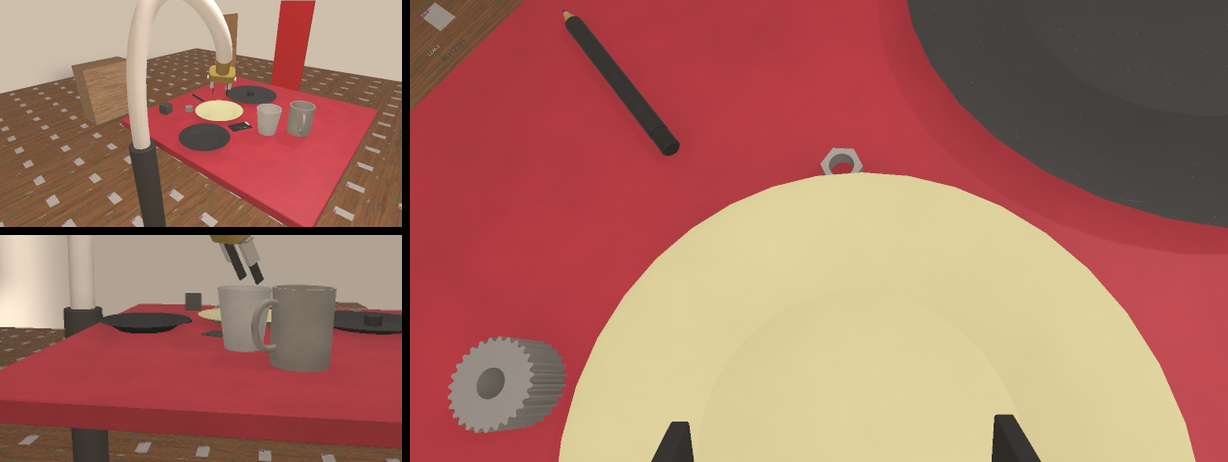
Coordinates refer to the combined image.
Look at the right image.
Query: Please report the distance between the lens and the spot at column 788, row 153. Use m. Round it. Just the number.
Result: 0.22
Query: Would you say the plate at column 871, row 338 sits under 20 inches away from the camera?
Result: Yes
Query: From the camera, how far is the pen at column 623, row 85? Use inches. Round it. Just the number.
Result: 9
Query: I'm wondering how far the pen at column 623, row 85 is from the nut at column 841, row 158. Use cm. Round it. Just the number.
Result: 11
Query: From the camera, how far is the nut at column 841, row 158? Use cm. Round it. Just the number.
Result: 21
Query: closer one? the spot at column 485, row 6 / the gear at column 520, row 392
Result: gear at column 520, row 392
